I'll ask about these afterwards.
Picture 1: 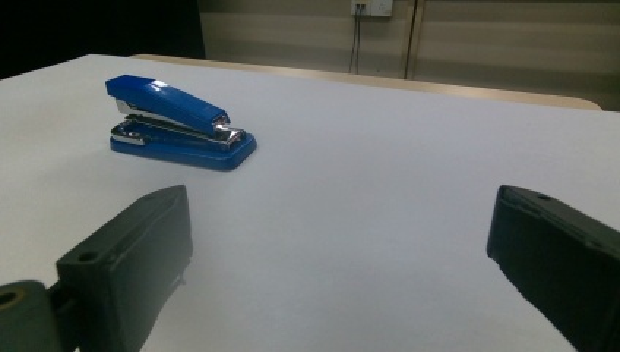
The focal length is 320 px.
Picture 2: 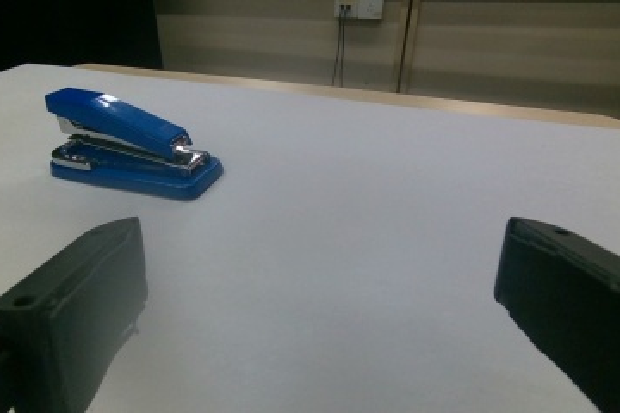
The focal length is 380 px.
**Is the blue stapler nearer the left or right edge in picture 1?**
left

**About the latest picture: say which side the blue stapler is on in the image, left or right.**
left

